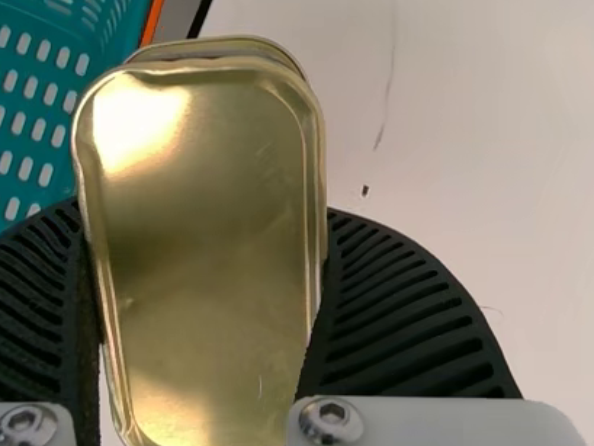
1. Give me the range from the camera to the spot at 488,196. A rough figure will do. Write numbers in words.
Fifteen inches
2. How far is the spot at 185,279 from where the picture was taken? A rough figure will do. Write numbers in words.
Four inches
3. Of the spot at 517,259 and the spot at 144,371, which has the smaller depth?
The spot at 144,371
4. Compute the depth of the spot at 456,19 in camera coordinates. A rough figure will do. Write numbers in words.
Fifteen inches
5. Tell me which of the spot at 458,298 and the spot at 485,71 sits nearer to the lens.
The spot at 458,298
